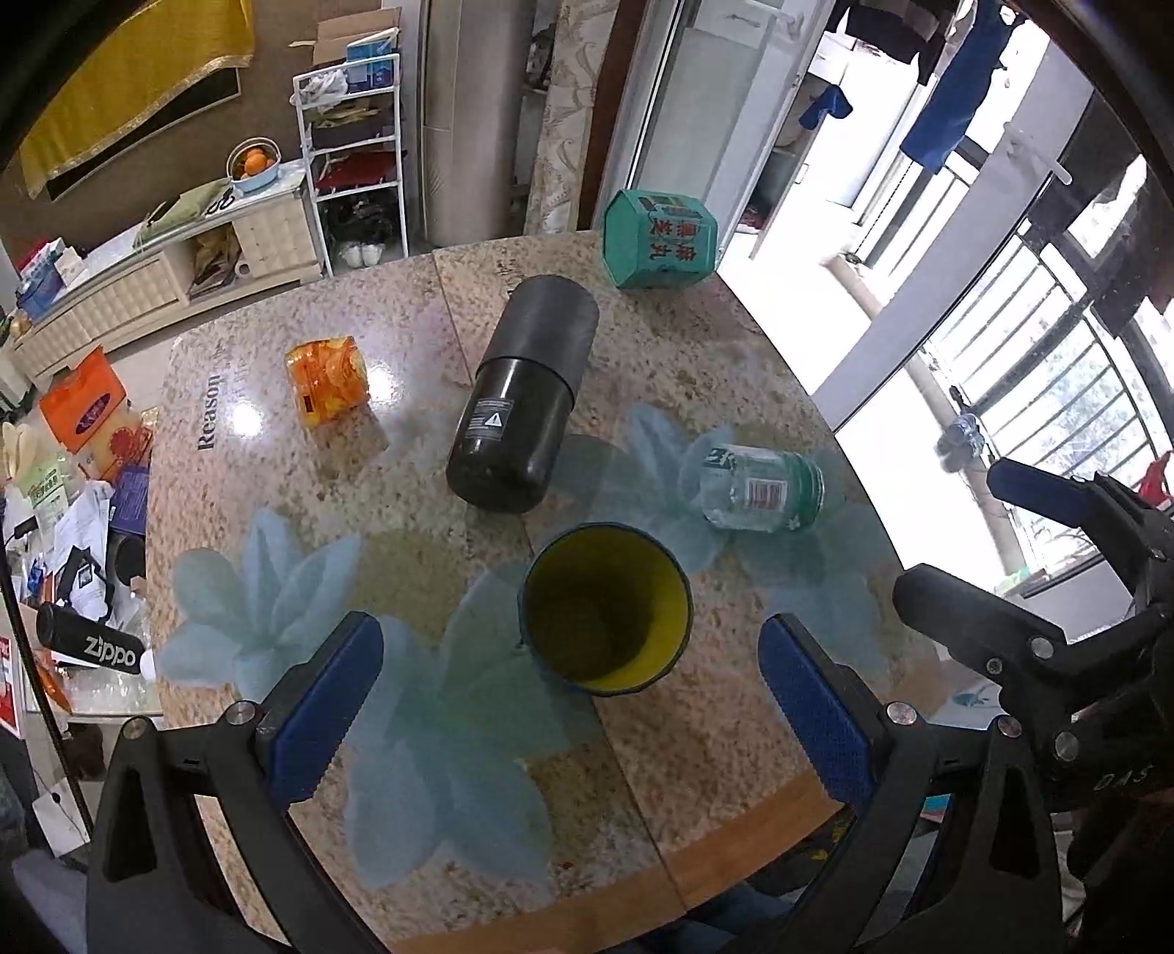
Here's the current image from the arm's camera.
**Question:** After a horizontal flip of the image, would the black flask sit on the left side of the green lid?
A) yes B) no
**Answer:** B

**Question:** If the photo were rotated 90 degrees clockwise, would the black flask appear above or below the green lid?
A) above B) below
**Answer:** A

